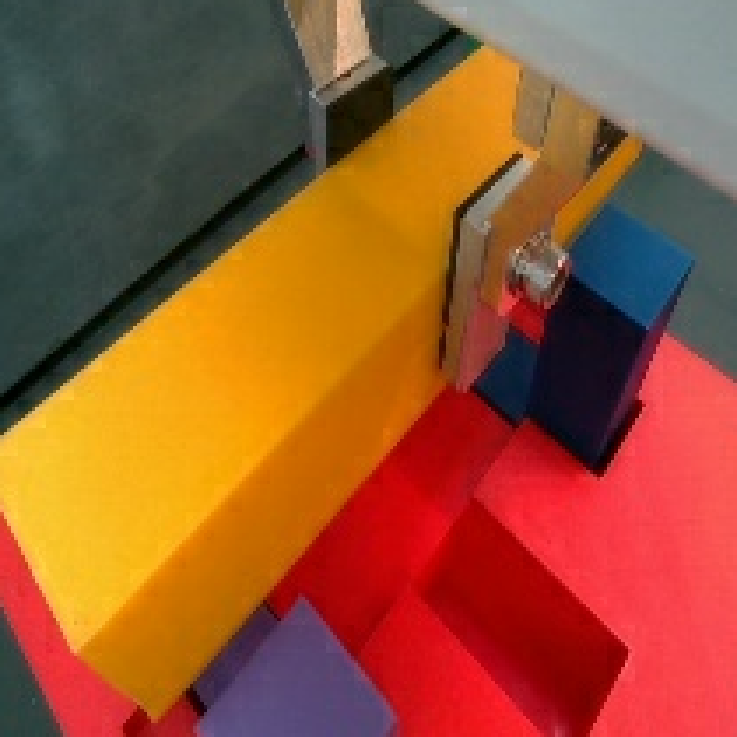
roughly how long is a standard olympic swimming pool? about 50 metres
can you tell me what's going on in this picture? a gripper has its fingers on either side of a long yellow block above a red base with cut-out slots, with blue and purple blocks nearby.
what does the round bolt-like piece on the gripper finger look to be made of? it looks like shiny metal.
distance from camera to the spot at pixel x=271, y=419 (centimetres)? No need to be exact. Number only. 10
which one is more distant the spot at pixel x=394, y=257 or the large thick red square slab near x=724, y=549 large thick red square slab near x=724, y=549
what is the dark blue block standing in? a slot in the red base
